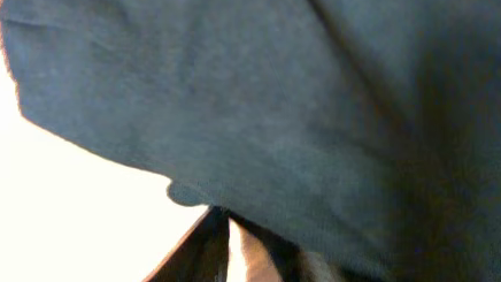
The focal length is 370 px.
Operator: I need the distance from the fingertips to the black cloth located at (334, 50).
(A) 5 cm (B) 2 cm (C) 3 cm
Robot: A
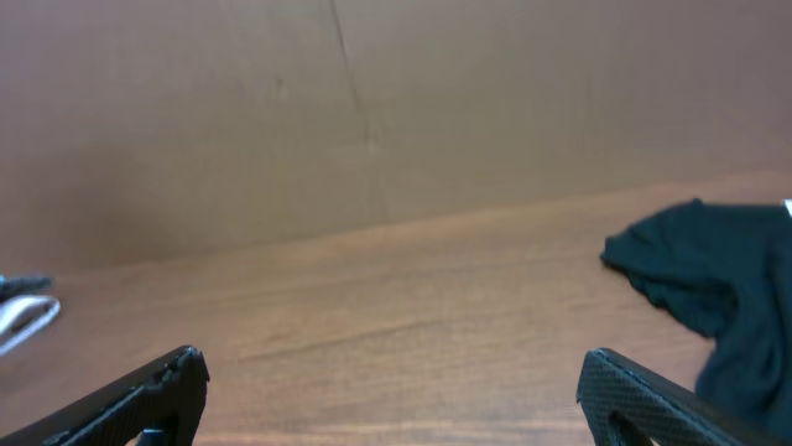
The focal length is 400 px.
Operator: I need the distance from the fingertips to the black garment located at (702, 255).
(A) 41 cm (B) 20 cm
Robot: A
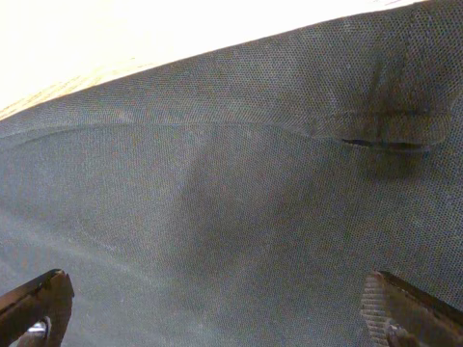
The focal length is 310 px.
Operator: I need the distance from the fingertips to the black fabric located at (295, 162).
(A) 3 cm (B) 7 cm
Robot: B
